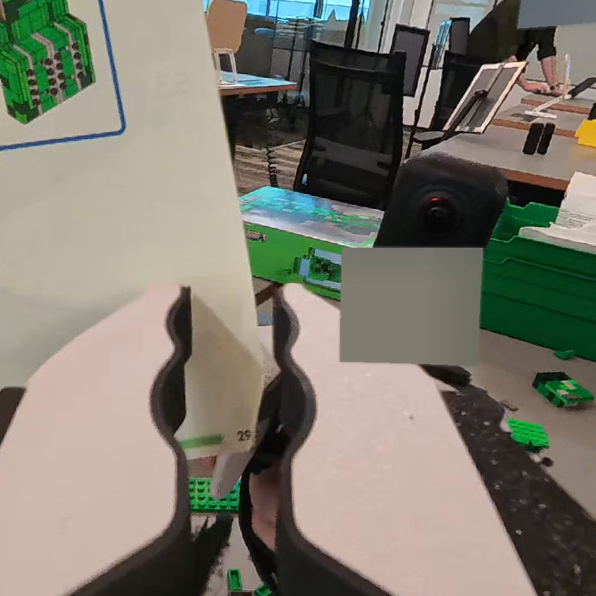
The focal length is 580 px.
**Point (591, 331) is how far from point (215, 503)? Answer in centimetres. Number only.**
52.6

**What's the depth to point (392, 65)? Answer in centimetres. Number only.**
224.2

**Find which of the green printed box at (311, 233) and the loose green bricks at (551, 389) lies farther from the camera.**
green printed box

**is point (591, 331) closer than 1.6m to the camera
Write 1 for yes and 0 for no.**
1

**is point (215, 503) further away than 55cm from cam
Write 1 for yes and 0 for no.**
0

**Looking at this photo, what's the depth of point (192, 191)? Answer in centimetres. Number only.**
13.8

